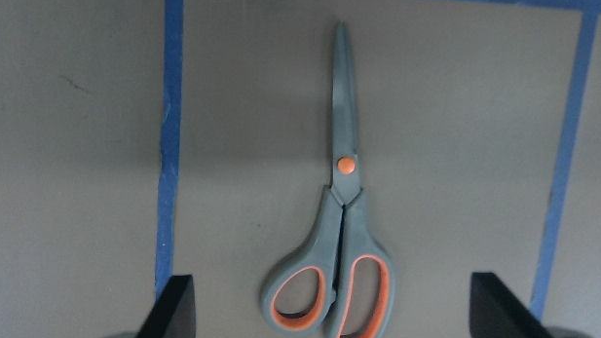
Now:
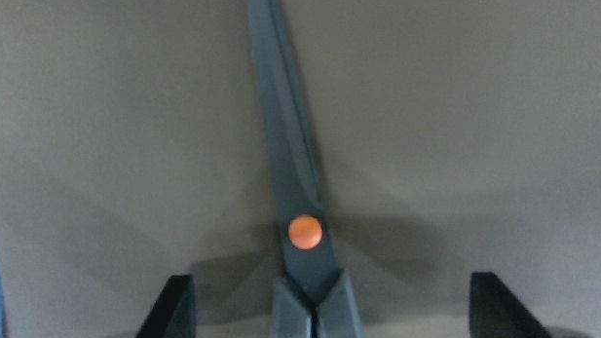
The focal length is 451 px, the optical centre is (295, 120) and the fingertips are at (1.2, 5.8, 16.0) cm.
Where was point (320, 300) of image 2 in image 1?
[348, 203]
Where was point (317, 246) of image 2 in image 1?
[351, 173]
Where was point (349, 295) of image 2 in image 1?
[366, 203]
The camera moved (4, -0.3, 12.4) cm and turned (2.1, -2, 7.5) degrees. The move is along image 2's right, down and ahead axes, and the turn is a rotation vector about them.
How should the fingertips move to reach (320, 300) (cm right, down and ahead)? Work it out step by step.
Same point in image 1: (348, 203)
Lens distortion: small
Corrected for the turn = (348, 203) rotated by (-2.1, 2, -7.5) degrees = (376, 212)
Shift in y = 212 − 300 = -88 px
Pixels from centre = 212 − 120 = 92 px
Depth = (focal length × move down − pixels from centre × move ahead) / shift = (451 × (-0.3) − 92 × 12.4) / (-88) = (-135.3 − 1140.8) / (-88) = -1276.1 / (-88) = 14.5 cm
Right of the camera = (x − centre x) × depth / focal length = (320 − 295) × 14.5 / 451 = 0.8 cm
Down from the camera = (y − centre y) × depth / focal length = (300 − 120) × 14.5 / 451 = 5.8 cm
Offset = (right, down, depth) − fingertips = (0.8, 5.8, 14.5) − (1.2, 5.8, 16.0) = (-0.4, 0.0, -1.5) cm
Between the fingers? yes
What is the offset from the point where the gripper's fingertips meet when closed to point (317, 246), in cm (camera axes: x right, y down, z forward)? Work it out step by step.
Same point in image 1: (351, 173)
Lens distortion: small
Corrected for the turn = (351, 173) rotated by (-2.1, 2, -7.5) degrees = (375, 181)
Shift in y = 181 − 246 = -65 px
Pixels from centre = 181 − 120 = 61 px
Depth = (focal length × move down − pixels from centre × move ahead) / shift = (451 × (-0.3) − 61 × 12.4) / (-65) = (-135.3 − 756.4) / (-65) = -891.7 / (-65) = 13.7 cm
Right of the camera = (x − centre x) × depth / focal length = (317 − 295) × 13.7 / 451 = 0.7 cm
Down from the camera = (y − centre y) × depth / focal length = (246 − 120) × 13.7 / 451 = 3.8 cm
Offset = (right, down, depth) − fingertips = (0.7, 3.8, 13.7) − (1.2, 5.8, 16.0) = (-0.5, -2.0, -2.3) cm
Between the fingers? no
